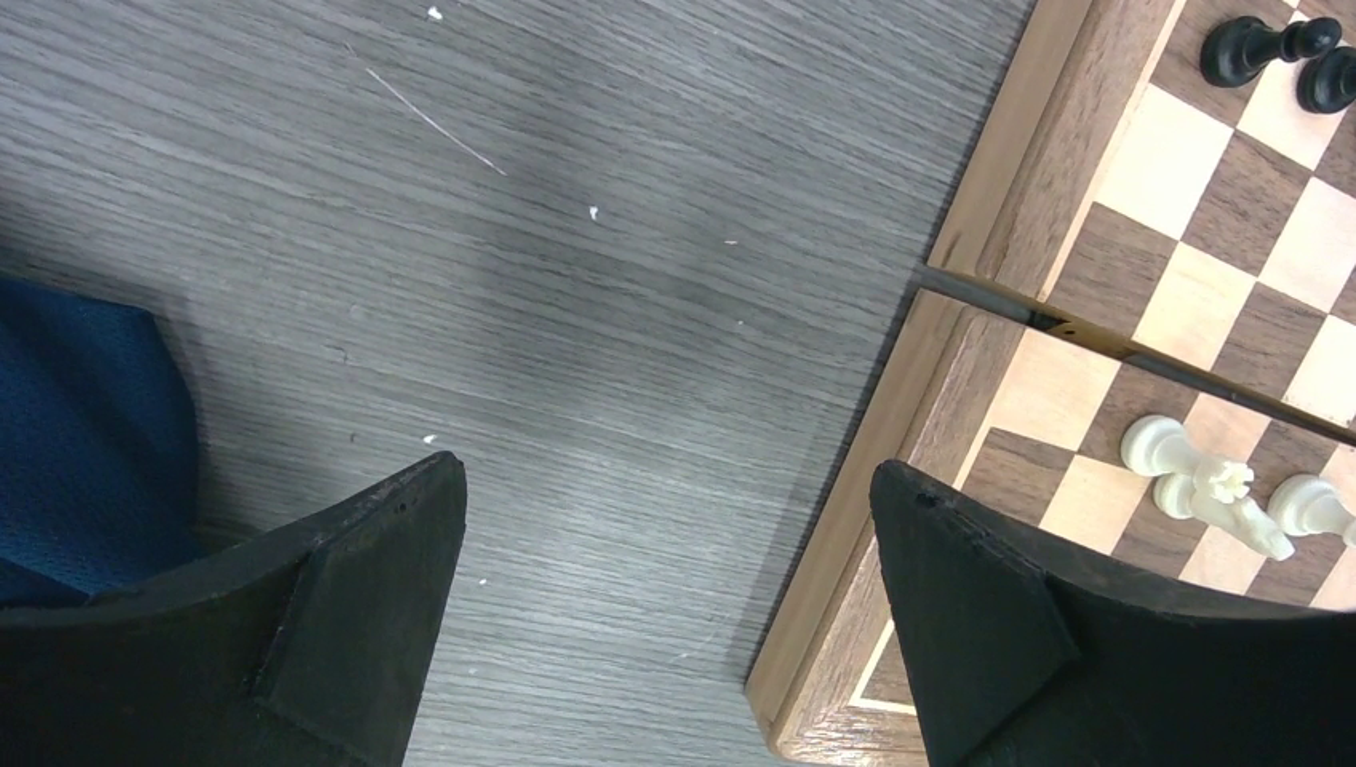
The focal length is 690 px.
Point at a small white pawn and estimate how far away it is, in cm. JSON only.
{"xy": [1307, 510], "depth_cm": 20.5}
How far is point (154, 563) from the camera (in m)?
0.139
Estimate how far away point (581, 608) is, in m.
0.206
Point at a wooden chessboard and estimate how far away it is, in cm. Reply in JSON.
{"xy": [1150, 216], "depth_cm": 17.7}
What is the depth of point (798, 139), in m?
0.179
